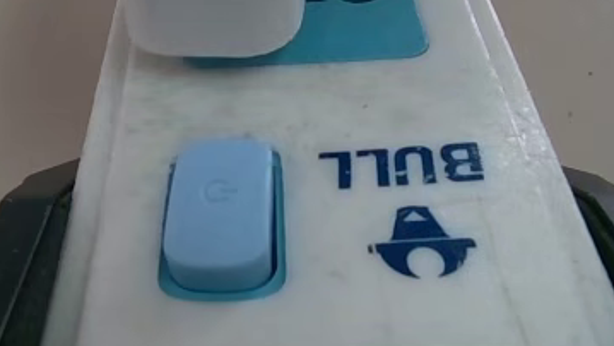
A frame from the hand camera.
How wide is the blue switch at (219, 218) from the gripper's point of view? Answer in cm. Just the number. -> 1.1
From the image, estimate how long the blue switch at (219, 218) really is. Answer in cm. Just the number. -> 1.7
